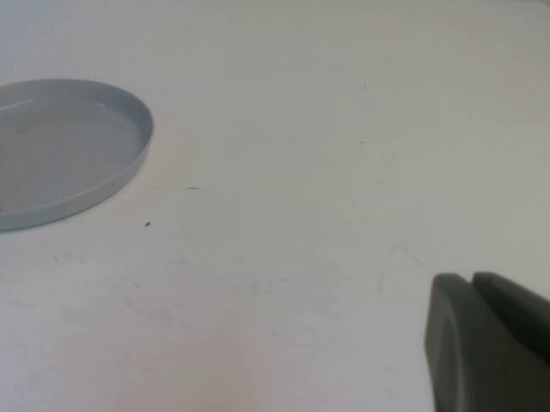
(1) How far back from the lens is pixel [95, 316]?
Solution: 26.4 cm
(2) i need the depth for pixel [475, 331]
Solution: 9.0 cm
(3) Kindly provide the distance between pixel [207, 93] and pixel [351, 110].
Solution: 12.3 cm
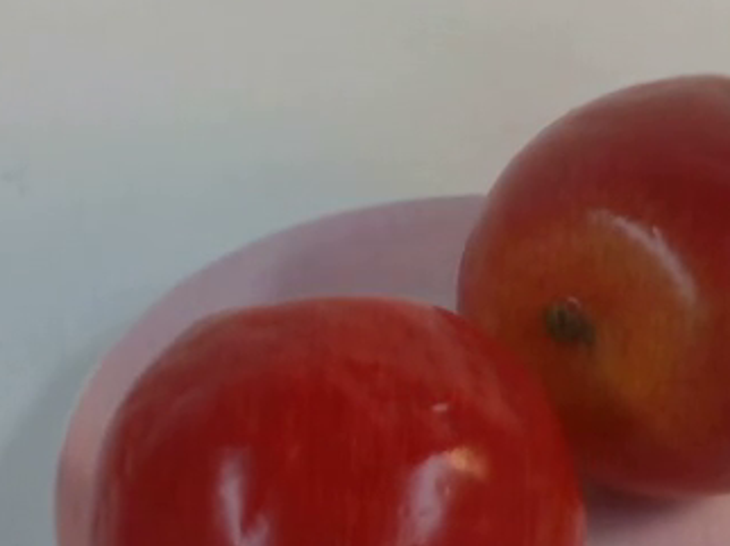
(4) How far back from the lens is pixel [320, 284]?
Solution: 33.4 cm
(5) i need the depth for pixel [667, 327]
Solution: 23.9 cm
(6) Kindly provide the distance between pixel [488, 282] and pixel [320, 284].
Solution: 7.7 cm
